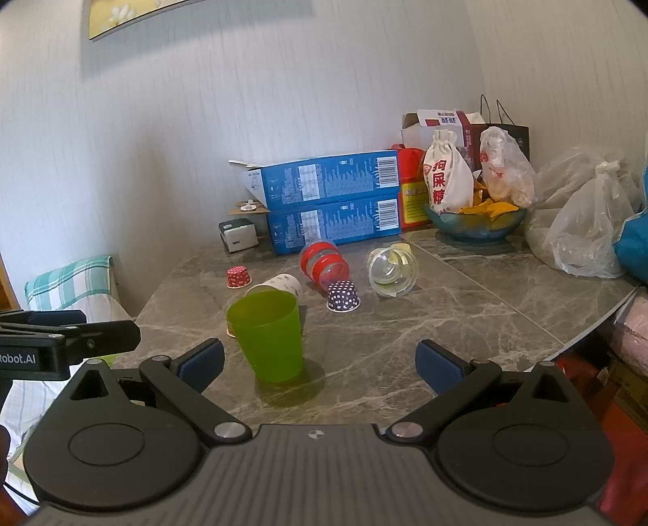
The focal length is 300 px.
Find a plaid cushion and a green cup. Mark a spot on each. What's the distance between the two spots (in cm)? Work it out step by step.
Plaid cushion: pixel (95, 282), depth ~ 76.6 cm
Green cup: pixel (278, 322), depth ~ 27.5 cm
Difference across the image ~ 66.9 cm
Depth difference = 76.6 - 27.5 = 49.1 cm
Straight-line distance = sqrt(difference across the image**2 + depth difference**2) = sqrt(66.9**2 + 49.1**2) = 83.0 cm
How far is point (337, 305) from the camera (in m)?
0.430
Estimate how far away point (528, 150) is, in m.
0.784
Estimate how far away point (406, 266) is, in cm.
44.4
